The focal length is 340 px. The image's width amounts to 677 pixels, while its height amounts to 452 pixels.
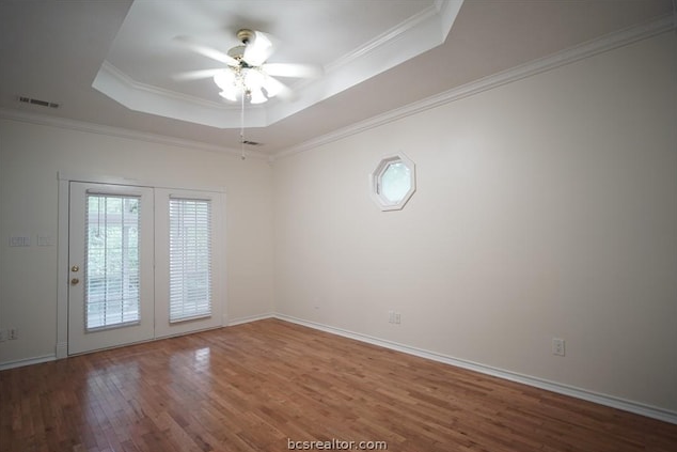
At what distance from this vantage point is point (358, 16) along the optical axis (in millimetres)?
2693

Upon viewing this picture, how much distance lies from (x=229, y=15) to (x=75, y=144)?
9.37 feet

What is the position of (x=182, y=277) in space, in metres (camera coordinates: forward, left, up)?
(4.86, 2.25, -0.74)

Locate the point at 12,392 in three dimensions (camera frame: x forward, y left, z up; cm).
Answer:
(299, 289, -148)

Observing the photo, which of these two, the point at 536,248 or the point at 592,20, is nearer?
the point at 592,20

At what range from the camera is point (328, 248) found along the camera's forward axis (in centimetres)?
492

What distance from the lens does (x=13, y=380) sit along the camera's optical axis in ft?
10.7

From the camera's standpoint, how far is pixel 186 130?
4563 millimetres

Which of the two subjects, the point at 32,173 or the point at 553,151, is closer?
the point at 553,151

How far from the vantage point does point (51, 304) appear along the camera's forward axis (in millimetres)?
3884

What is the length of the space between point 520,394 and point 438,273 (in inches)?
50.7

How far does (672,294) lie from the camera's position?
2348mm

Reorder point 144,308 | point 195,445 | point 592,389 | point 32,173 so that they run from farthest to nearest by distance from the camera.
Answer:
point 144,308, point 32,173, point 592,389, point 195,445

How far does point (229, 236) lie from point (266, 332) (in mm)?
1615

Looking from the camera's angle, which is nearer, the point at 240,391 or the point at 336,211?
the point at 240,391

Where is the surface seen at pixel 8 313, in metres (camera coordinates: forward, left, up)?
(3.64, 3.56, -0.94)

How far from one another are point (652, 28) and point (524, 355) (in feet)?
8.76

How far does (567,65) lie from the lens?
280cm

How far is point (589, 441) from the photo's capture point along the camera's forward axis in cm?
215

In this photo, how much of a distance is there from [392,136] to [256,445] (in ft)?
11.0

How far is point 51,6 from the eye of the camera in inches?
83.9

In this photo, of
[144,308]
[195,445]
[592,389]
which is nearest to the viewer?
[195,445]

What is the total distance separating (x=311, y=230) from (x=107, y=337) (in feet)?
9.73
